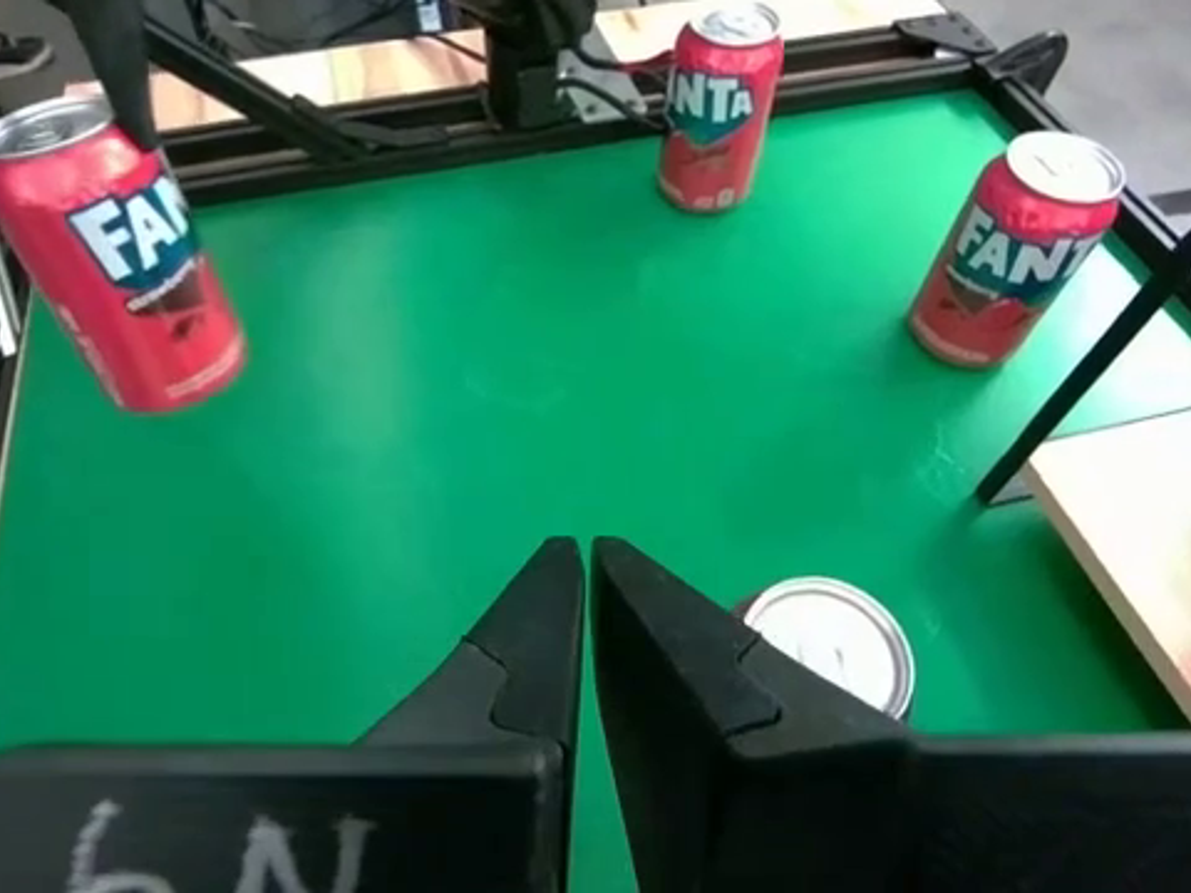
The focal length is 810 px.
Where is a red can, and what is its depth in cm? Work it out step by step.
Position in the image: (728, 45)
Opposite edges: (668, 96), (768, 116)
Size in the image = sqrt((768 - 668)**2 + (116 - 96)**2) = 102 px
Physical size ~ 6.2 cm
Depth = focal length * physical size / size in the image = 810 * 6.2 / 102 = 49.2 cm
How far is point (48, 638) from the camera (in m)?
0.392
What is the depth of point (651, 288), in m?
0.516
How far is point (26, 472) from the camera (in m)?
0.447
